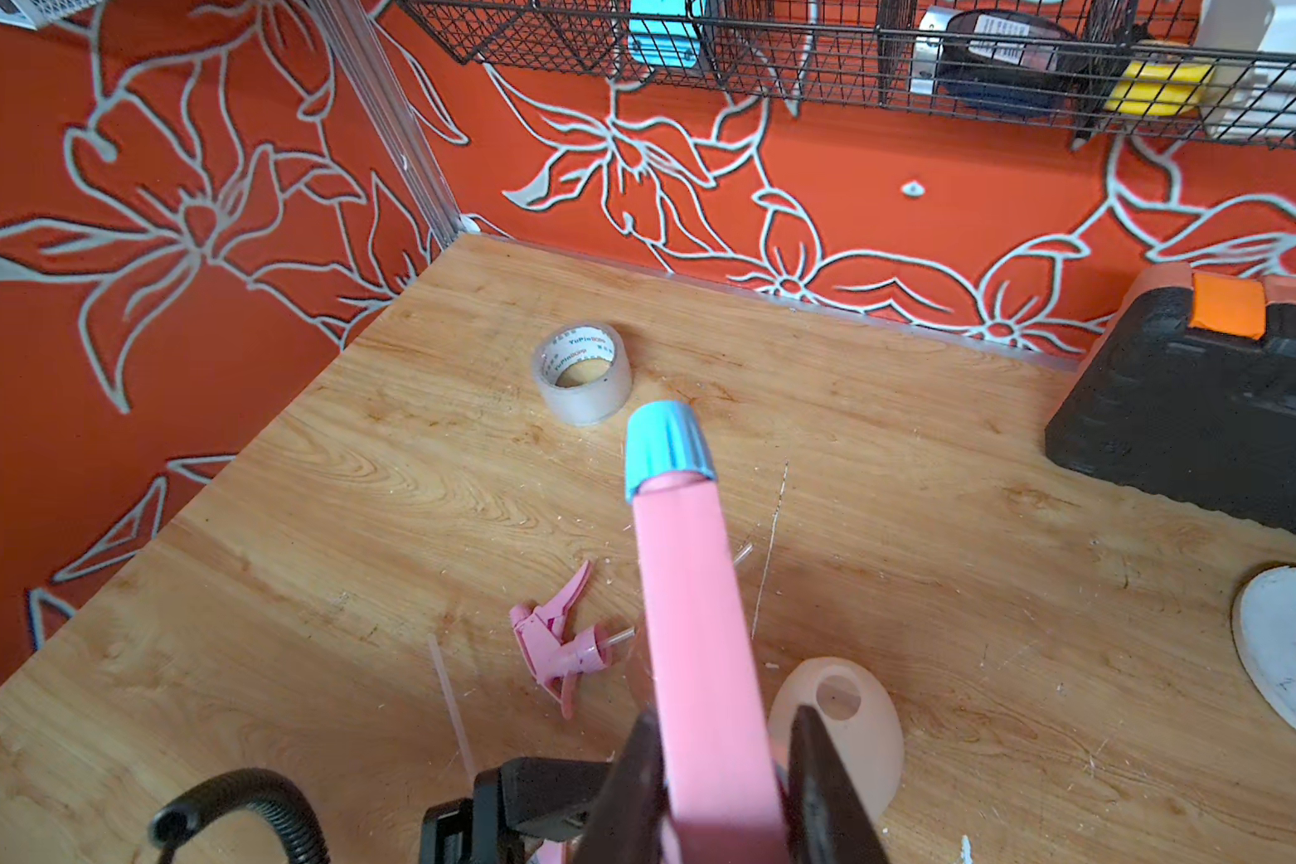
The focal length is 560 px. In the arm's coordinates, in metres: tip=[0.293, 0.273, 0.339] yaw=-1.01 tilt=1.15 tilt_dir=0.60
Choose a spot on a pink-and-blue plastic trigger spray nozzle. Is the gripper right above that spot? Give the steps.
Pink-and-blue plastic trigger spray nozzle: pixel (693, 592)
Going straight down, the gripper lands at: (733, 739)
Offset right in the picture: about -0.004 m
Offset up in the picture: about 0.016 m
Picture right, in the arm's axes = (cos(yaw), sin(yaw)) = (cos(-1.01), sin(-1.01)) = (0.532, -0.847)
Picture up, in the arm's axes = (-sin(yaw), cos(yaw)) = (0.847, 0.532)
Move = offset right * picture right + offset up * picture up = -0.004 * (0.532, -0.847) + 0.016 * (0.847, 0.532) = (0.011, 0.012) m
New position = tip + move = (0.293, 0.273) + (0.011, 0.012) = (0.304, 0.285) m
Length of the move = sqrt(0.011^2 + 0.012^2) = 0.016 m
Lined up (within 0.02 m)? 0.016 < 0.02, so yes
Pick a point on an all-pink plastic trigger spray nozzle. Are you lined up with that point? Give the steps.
All-pink plastic trigger spray nozzle: pixel (555, 634)
Going straight down, the gripper lands at: (733, 739)
Offset right in the picture: about -0.165 m
Offset up in the picture: about 0.130 m
Picture right, in the arm's axes = (cos(yaw), sin(yaw)) = (cos(-1.01), sin(-1.01)) = (0.532, -0.847)
Picture up, in the arm's axes = (-sin(yaw), cos(yaw)) = (0.847, 0.532)
Move = offset right * picture right + offset up * picture up = -0.165 * (0.532, -0.847) + 0.130 * (0.847, 0.532) = (0.022, 0.209) m
New position = tip + move = (0.293, 0.273) + (0.022, 0.209) = (0.315, 0.482) m
Length of the move = sqrt(0.022^2 + 0.209^2) = 0.210 m
Lined up (within 0.02 m)? 0.210 >= 0.02, so no
